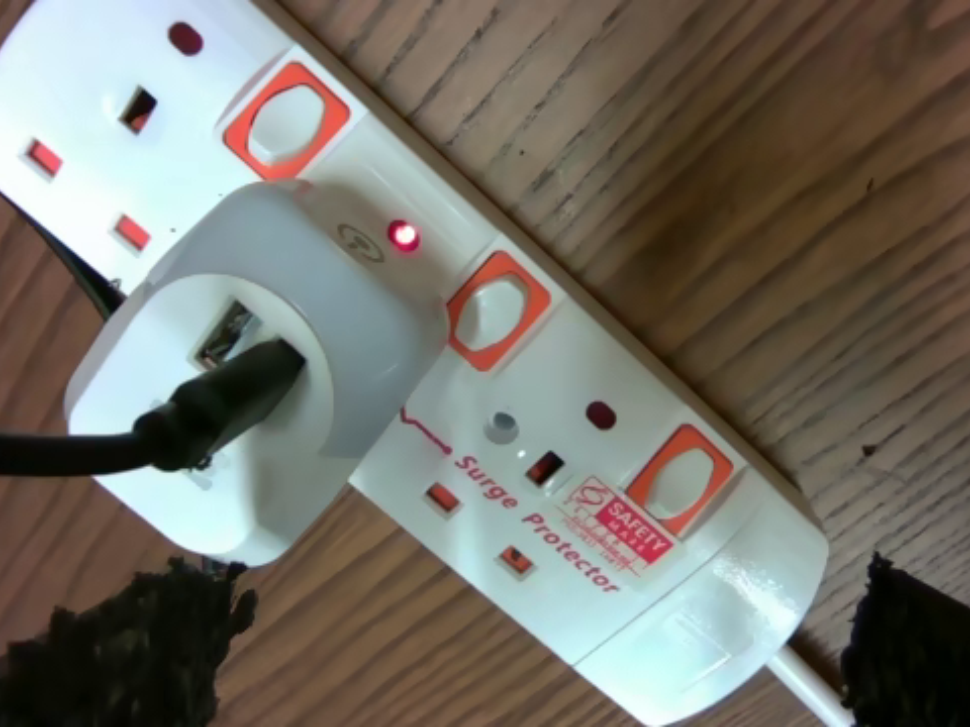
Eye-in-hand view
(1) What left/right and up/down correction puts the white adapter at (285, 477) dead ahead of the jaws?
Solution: Left 43 millimetres, up 8 millimetres
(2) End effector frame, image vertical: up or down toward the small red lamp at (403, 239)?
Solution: Up
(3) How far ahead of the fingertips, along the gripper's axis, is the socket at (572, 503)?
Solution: 44 millimetres
